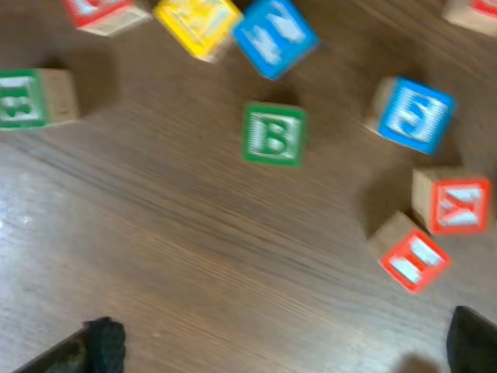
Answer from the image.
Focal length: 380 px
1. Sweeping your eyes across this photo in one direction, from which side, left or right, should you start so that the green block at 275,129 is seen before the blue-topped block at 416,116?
left
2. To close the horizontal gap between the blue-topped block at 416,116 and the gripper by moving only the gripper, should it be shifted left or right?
right
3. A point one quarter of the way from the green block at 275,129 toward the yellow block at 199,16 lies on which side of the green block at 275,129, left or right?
left
